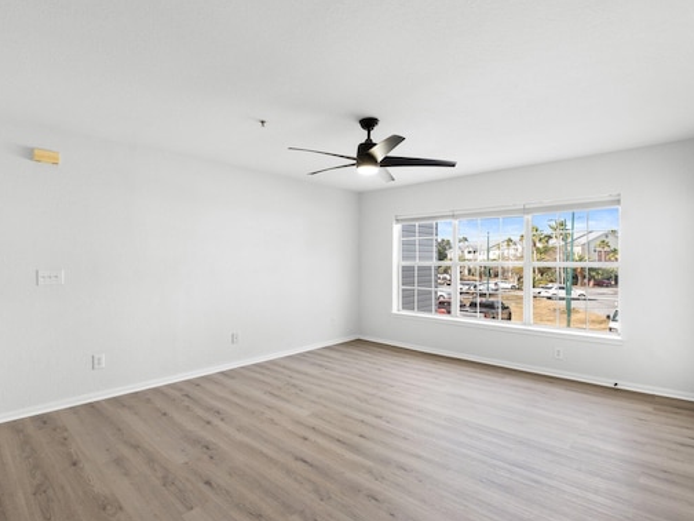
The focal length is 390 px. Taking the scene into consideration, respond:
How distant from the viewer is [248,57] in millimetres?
2314

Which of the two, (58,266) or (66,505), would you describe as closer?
(66,505)

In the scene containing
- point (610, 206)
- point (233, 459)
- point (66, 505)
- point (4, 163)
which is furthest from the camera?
point (610, 206)

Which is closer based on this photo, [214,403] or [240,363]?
[214,403]

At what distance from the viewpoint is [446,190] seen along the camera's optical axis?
5.62 metres

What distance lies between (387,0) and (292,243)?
3958mm

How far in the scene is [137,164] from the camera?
13.0 feet

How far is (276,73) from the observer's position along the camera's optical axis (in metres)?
2.51

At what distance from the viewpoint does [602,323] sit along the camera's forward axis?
15.2 ft

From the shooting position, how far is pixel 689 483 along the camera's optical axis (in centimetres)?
245

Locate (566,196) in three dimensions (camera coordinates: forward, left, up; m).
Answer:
(4.67, -2.48, 0.73)

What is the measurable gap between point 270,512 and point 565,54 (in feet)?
9.95

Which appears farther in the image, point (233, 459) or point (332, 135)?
point (332, 135)

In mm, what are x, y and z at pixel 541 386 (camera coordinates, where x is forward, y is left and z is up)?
(4253, -2037, -1330)

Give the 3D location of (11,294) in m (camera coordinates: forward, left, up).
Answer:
(3.19, 2.86, -0.29)

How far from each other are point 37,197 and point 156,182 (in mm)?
1074

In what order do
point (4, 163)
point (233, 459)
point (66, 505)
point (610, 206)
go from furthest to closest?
1. point (610, 206)
2. point (4, 163)
3. point (233, 459)
4. point (66, 505)

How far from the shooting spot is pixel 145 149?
13.3ft

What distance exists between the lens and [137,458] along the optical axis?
2568mm

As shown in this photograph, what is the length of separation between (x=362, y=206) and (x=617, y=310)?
12.3 feet

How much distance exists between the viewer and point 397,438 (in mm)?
2969

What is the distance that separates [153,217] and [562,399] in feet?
14.7

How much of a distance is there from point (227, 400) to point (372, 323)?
322 centimetres
